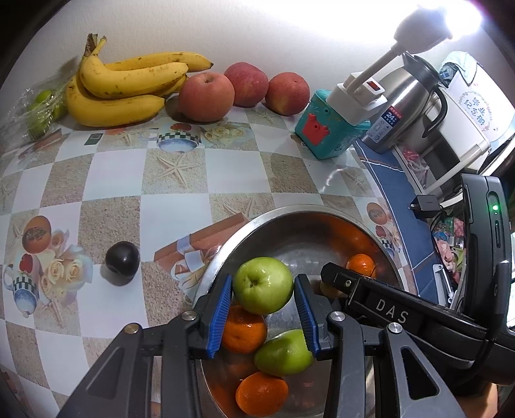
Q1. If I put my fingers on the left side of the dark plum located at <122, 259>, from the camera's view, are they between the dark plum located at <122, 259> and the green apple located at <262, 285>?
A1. no

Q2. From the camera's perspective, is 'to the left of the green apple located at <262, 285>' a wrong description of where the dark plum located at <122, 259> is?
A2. no

